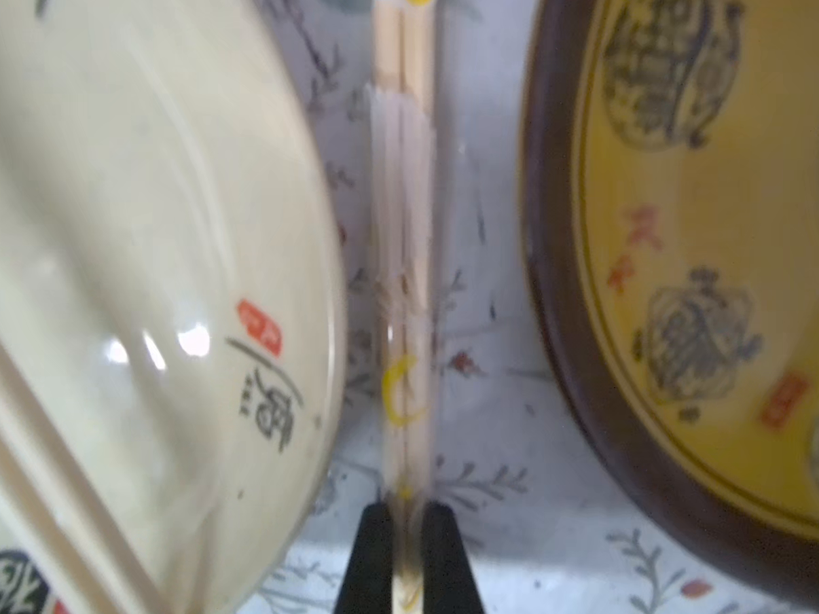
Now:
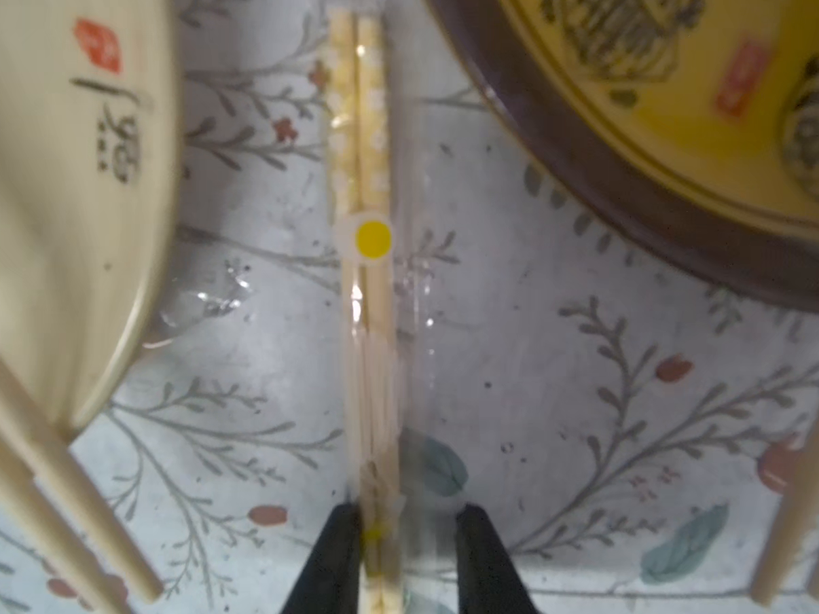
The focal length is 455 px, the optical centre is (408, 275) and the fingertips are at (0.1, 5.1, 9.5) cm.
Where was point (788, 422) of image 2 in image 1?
out of view
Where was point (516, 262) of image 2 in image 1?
[575, 497]
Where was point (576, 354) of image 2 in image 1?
[616, 569]
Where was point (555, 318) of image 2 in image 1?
[602, 541]
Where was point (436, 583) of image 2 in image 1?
out of view
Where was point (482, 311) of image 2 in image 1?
[542, 530]
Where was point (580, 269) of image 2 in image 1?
[629, 507]
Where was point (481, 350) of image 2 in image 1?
[536, 558]
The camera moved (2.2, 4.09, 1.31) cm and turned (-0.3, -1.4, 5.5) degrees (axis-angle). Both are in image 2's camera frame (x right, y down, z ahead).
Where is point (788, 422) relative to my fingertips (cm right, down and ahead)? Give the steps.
In image 1: out of view, so can't triangulate
Estimated depth ≈ 8.8 cm
Right of the camera ≈ 7.4 cm
Down from the camera ≈ 2.7 cm
From the fingertips = (right, down, depth) - fingertips = (7.4, 2.7, 8.8) - (0.1, 5.1, 9.5) = (7.3, -2.4, -0.7) cm
Would the fingertips close on that exact spot? no
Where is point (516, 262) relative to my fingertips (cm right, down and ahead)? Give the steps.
In image 1: (575, 497)
Lens distortion: small, but non-square pixels can throw off triangulation
Estimated depth ≈ 8.1 cm
Right of the camera = (x - centre x) · depth / focal length = (516 - 408) · 8.1 / 455 = 1.9 cm
Down from the camera = (y - centre y) · depth / focal length = (262 - 275) · 8.1 / 455 = -0.2 cm
From the fingertips = (right, down, depth) - fingertips = (1.9, -0.2, 8.1) - (0.1, 5.1, 9.5) = (1.8, -5.3, -1.4) cm
Would the fingertips close on that exact spot? no
